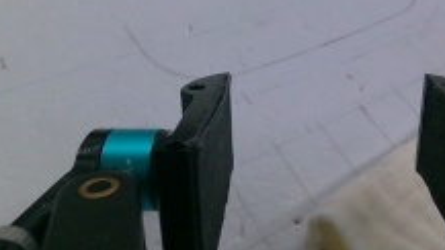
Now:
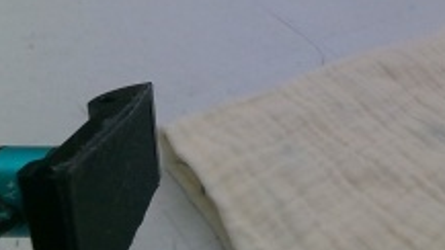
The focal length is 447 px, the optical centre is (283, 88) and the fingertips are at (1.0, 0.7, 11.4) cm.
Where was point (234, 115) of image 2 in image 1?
[315, 63]
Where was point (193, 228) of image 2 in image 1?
[268, 212]
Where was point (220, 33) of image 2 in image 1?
out of view
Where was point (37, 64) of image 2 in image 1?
out of view
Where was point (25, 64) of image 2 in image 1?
out of view
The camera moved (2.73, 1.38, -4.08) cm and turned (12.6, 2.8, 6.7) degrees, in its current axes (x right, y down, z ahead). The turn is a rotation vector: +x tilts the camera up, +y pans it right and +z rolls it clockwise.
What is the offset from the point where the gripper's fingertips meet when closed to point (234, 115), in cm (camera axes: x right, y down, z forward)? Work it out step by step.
Match in image 1: (315, 63)
Lens distortion: small
Without the rotation = (315, 63) rotated by (-12.6, -2.8, -6.7) degrees = (296, 159)
Shift in x = 296 - 234 = 62 px
Pixels from centre = 296 - 283 = 13 px
Depth = (focal length * move right - pixels from centre * move ahead) / shift = (447 * 2.73 - 13 * (-4.08)) / 62 = (1220.31 - (-53.04)) / 62 = 1273.35 / 62 = 20.5 cm
Right of the camera = (x - centre x) * depth / focal length = (234 - 283) * 20.5 / 447 = -2.2 cm
Down from the camera = (y - centre y) * depth / focal length = (115 - 88) * 20.5 / 447 = 1.2 cm
Offset = (right, down, depth) - fingertips = (-2.2, 1.2, 20.5) - (1.0, 0.7, 11.4) = (-3.2, 0.5, 9.1) cm
Between the fingers? no
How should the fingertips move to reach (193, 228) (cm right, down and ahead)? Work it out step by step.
Match in image 1: (268, 212)
Lens distortion: small
Without the rotation = (268, 212) rotated by (-12.6, -2.8, -6.7) degrees = (266, 329)
Shift in y = 329 - 228 = 101 px
Pixels from centre = 329 - 88 = 241 px
Depth = (focal length * move down - pixels from centre * move ahead) / shift = (447 * 1.38 - 241 * (-4.08)) / 101 = (616.86 - (-983.28)) / 101 = 1600.14 / 101 = 15.8 cm
Right of the camera = (x - centre x) * depth / focal length = (193 - 283) * 15.8 / 447 = -3.2 cm
Down from the camera = (y - centre y) * depth / focal length = (228 - 88) * 15.8 / 447 = 4.9 cm
Offset = (right, down, depth) - fingertips = (-3.2, 4.9, 15.8) - (1.0, 0.7, 11.4) = (-4.2, 4.2, 4.4) cm
Between the fingers? no
